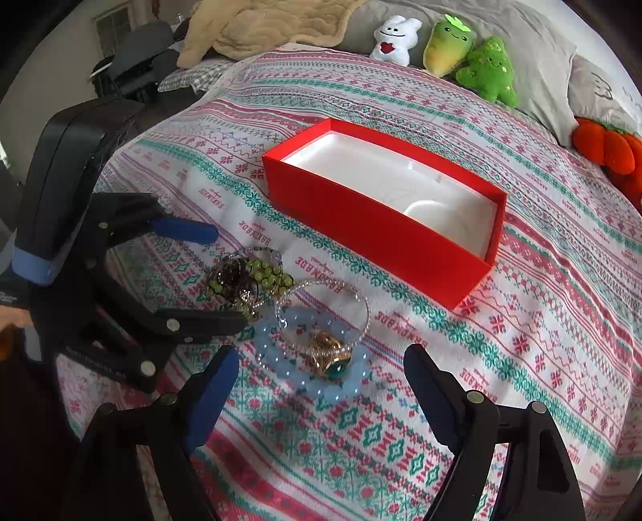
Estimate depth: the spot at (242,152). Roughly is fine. Its depth is about 0.25 m.
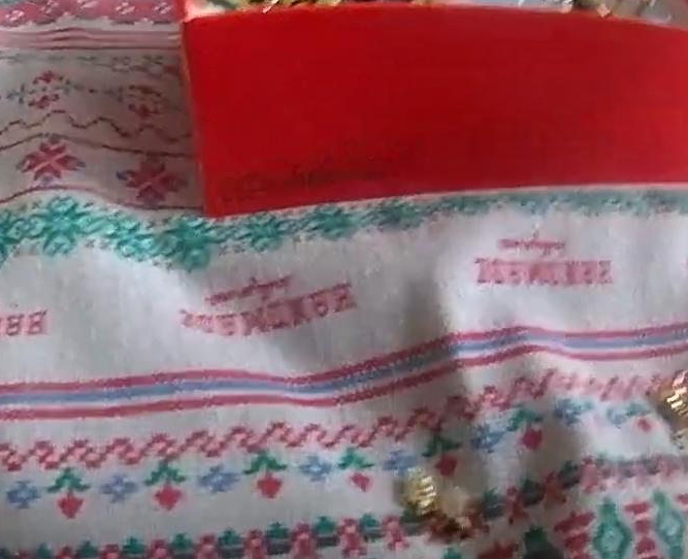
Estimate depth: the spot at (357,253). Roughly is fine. Its depth is about 0.15 m.
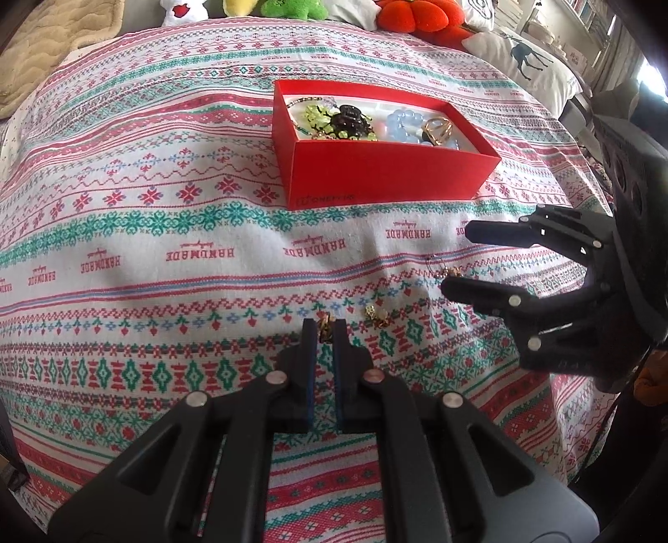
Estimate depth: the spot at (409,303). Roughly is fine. Its depth is about 0.15 m.
